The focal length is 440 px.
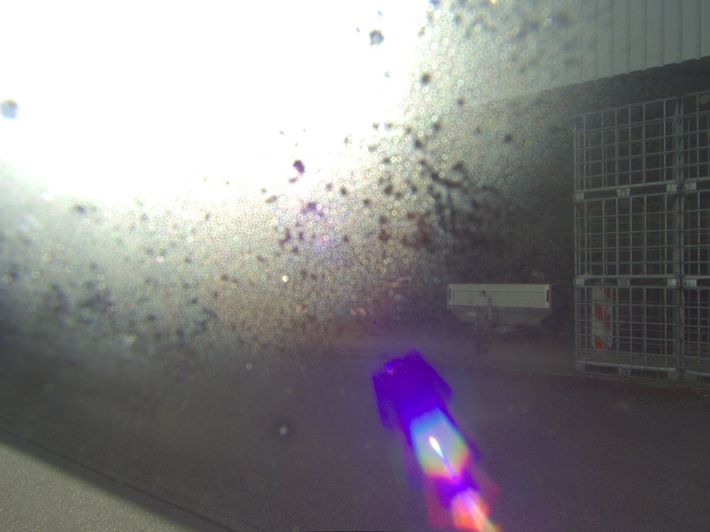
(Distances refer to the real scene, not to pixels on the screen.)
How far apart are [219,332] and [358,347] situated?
11.4ft

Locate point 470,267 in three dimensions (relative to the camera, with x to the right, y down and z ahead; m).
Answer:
(4.51, 0.07, 17.10)

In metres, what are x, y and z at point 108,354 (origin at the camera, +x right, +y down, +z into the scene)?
(-4.54, 1.57, 7.94)

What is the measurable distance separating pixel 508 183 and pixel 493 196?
52.1 inches

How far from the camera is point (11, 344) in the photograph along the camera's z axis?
9.07 metres

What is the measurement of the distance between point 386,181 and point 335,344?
9.53m

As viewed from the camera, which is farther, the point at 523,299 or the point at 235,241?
the point at 235,241

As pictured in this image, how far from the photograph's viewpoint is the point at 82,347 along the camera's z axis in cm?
868

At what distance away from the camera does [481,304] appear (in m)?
8.27

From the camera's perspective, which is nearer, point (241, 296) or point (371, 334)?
point (371, 334)

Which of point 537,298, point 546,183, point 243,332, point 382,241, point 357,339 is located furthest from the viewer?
point 546,183

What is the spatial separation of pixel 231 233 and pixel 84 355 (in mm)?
17362

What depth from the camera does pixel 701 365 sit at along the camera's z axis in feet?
19.4

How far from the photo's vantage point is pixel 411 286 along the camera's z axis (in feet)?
35.5

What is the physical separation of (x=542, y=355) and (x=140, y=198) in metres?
20.1

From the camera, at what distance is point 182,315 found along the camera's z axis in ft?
32.4

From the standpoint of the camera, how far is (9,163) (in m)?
15.7

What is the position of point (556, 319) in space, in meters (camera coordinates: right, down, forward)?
(4.07, 1.04, 8.86)

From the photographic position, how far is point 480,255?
65.6ft

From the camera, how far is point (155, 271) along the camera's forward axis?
21.6 meters

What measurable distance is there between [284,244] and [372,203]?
410 inches

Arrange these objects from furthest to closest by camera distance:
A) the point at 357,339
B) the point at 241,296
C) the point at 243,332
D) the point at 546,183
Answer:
the point at 546,183, the point at 241,296, the point at 243,332, the point at 357,339

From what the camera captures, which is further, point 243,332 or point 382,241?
point 382,241
